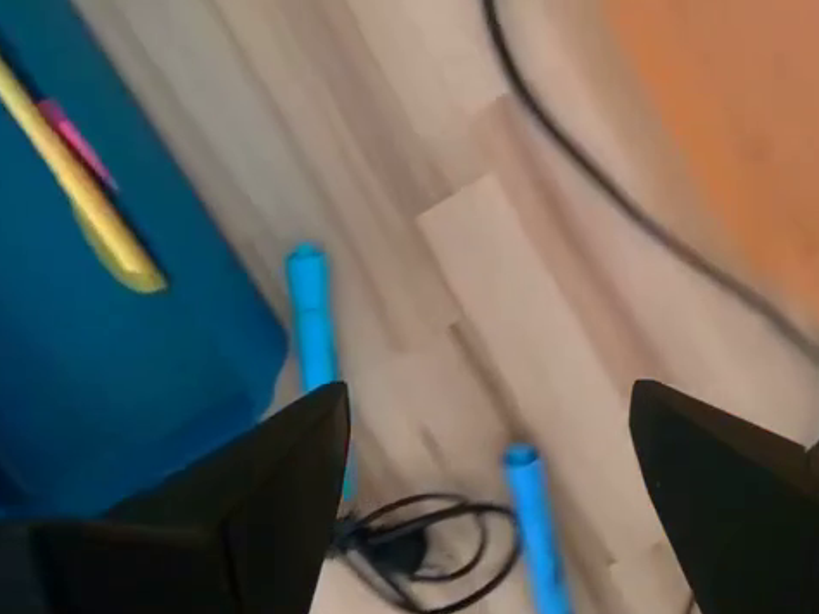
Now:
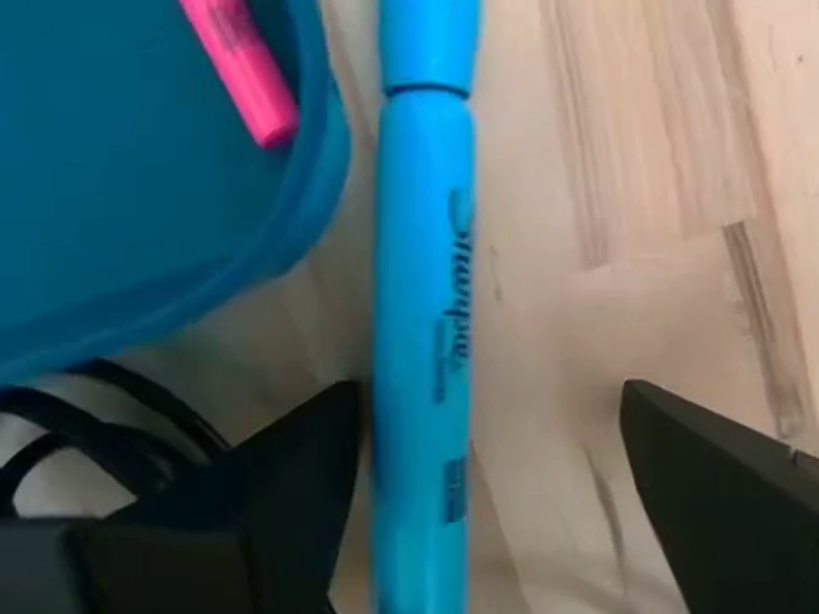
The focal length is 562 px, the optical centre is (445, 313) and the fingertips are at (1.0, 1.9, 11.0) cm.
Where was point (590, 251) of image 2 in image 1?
[396, 345]
